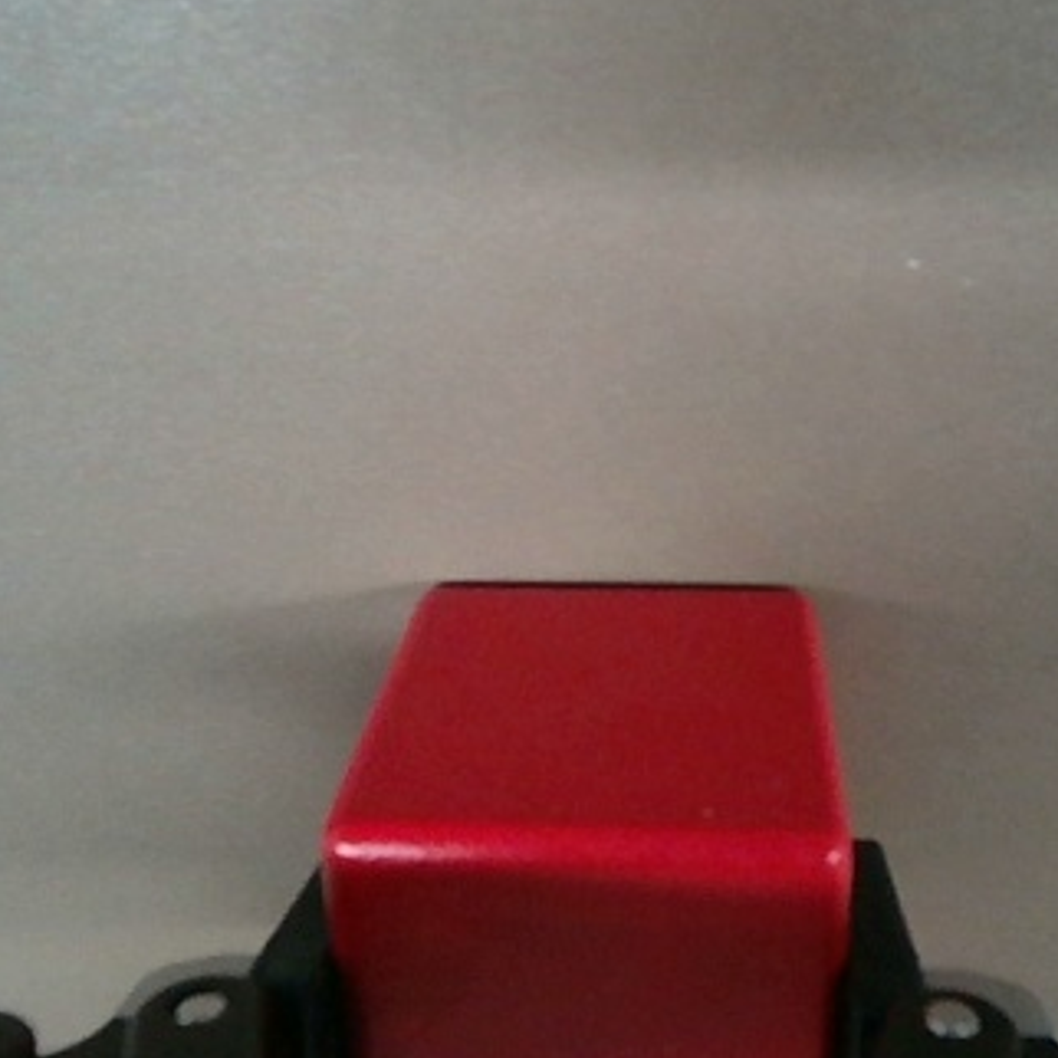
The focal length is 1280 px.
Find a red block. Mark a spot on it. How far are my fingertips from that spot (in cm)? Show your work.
Where the fingertips would meet: at (606, 955), depth ≈ 16.4 cm
Red block: at (593, 839), depth ≈ 11.8 cm
Ahead = object depth - fingertip depth = 11.8 - 16.4 = -4.6 cm
Right of the fingertips ≈ 0.2 cm
Down from the fingertips ≈ -2.8 cm
Straight-line distance = sqrt(ahead^2 + right^2 + down^2) = sqrt((-4.6)^2 + 0.2^2 + (-2.8)^2) = 5.4 cm
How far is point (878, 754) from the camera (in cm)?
16.8
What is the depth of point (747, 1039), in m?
0.12
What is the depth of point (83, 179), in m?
0.14
